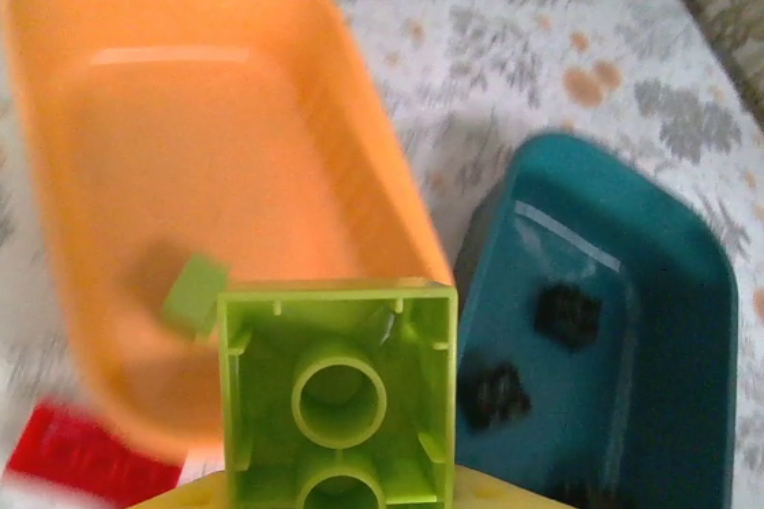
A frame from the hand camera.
Q: sideways offset the orange tub @ [201, 111] vs gripper
Give it in cm. A rough figure will do. Say it as you would aloud.
A: left by eight centimetres
Q: side-to-side offset of the dark teal tub @ [620, 425] from fingertips
Give it in cm. A rough figure will do. Say it as you would aloud.
A: right by eighteen centimetres
Q: How much distance separates the camera from the orange tub @ [201, 111]? Give it in cm. A rough figure will do. Say it as you would aloud.
A: thirty-one centimetres
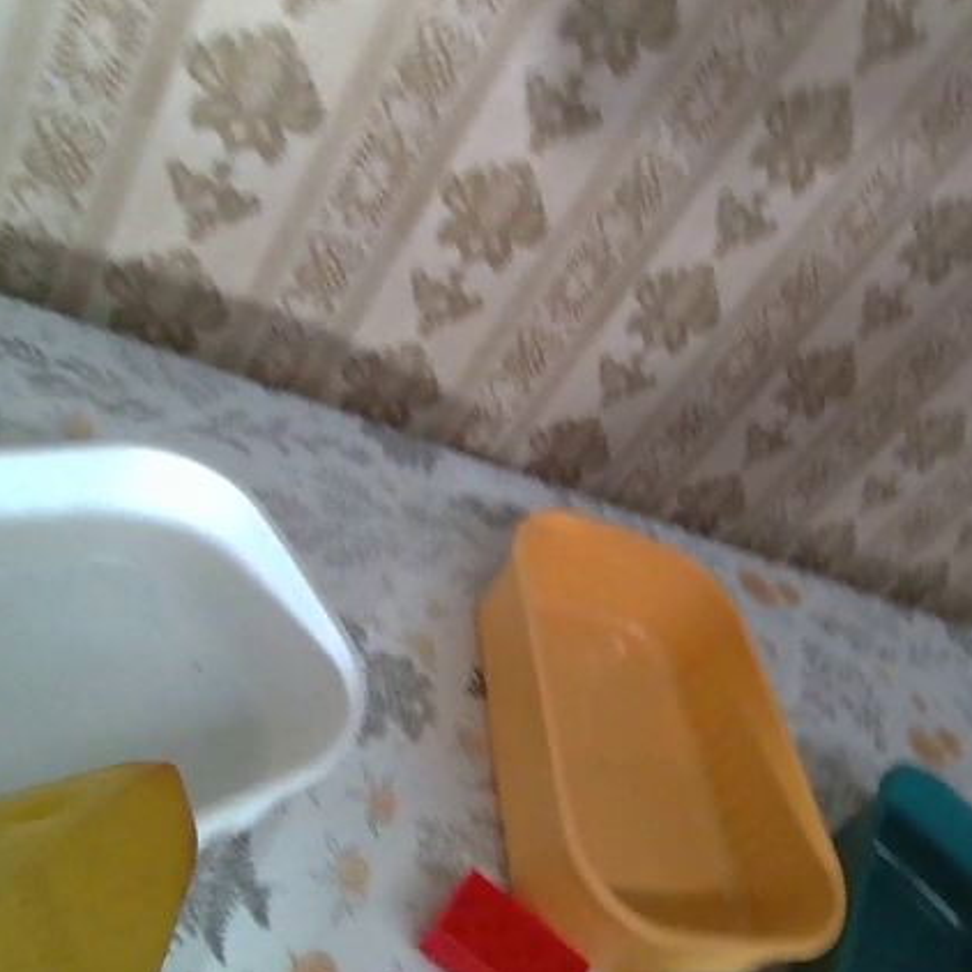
Q: sideways offset the orange tub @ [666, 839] vs gripper
Give it in cm. A rough figure will do. Say it as you would aloud.
A: right by three centimetres
Q: How much distance separates the camera from the orange tub? Give it in cm. A rough figure will do. Say it as you would aloud.
A: forty-seven centimetres
